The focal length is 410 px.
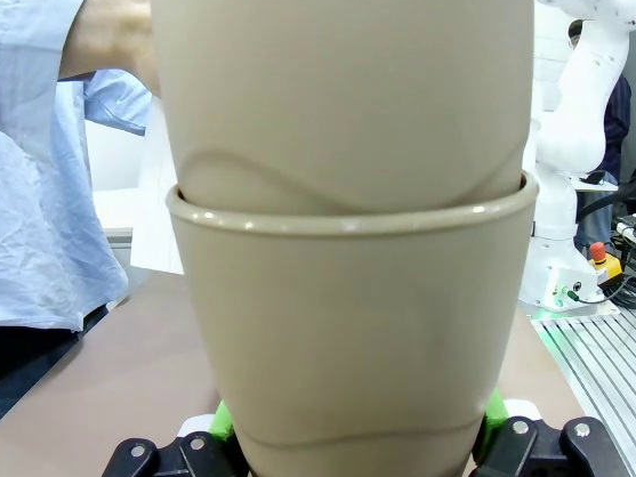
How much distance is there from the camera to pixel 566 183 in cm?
70.4

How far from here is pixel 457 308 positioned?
0.217ft

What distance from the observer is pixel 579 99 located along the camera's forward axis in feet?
2.006

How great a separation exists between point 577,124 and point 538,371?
47.1cm

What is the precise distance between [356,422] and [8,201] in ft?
1.682

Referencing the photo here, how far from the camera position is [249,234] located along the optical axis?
6.2cm

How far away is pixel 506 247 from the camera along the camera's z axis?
0.066m

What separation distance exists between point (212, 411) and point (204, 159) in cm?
36.8

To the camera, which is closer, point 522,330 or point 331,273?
point 331,273

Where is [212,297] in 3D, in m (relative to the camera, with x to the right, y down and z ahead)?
(-0.019, 0.010, 0.072)

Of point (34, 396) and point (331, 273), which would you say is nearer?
point (331, 273)

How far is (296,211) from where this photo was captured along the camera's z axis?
62 mm

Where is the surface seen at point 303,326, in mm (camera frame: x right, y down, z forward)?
(-2, 14, 66)

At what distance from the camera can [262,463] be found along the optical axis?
9.0 cm

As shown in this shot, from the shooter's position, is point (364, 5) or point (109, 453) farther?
point (109, 453)

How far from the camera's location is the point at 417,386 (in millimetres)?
72

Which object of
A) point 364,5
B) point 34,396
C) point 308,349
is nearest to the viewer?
point 364,5

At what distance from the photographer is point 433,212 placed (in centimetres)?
5.9

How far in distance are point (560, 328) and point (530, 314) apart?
7.1cm

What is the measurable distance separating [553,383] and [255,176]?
1.414 feet

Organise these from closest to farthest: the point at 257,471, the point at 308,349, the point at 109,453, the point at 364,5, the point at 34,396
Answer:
the point at 364,5 → the point at 308,349 → the point at 257,471 → the point at 109,453 → the point at 34,396

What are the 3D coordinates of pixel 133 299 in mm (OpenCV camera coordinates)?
(-298, 97, 617)

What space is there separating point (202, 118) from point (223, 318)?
0.116 ft
